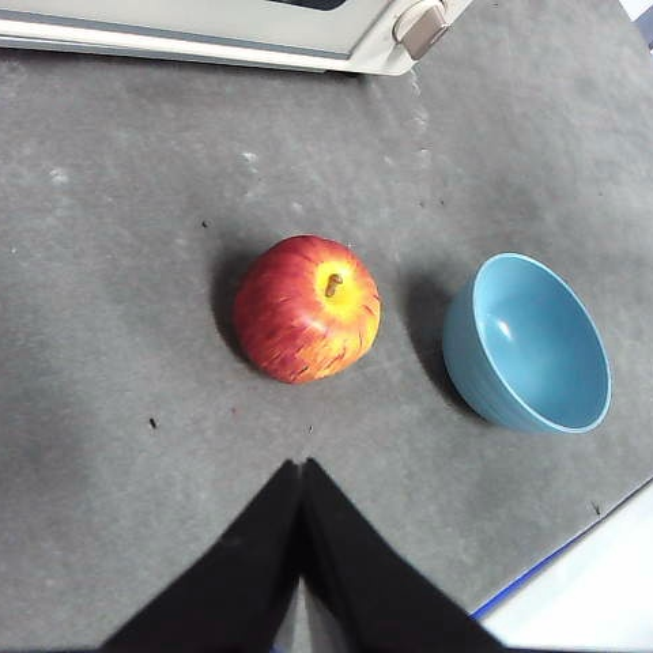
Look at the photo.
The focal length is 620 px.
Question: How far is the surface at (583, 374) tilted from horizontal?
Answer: 76°

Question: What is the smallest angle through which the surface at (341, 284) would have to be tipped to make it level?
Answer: 4°

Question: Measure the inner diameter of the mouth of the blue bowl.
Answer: 5 inches

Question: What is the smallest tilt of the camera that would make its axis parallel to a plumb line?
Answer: 42°

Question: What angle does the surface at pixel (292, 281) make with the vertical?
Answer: 65°

